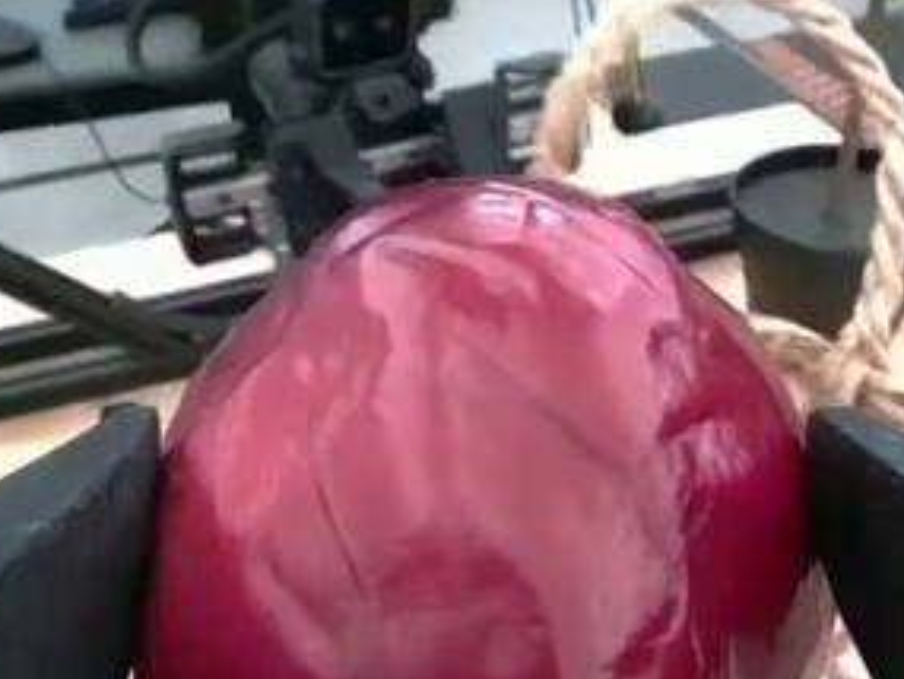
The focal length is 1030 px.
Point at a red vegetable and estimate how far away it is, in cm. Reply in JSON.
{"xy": [474, 483], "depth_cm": 8.2}
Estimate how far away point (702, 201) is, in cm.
72.7
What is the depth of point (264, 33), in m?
0.48
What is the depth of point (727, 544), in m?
0.09
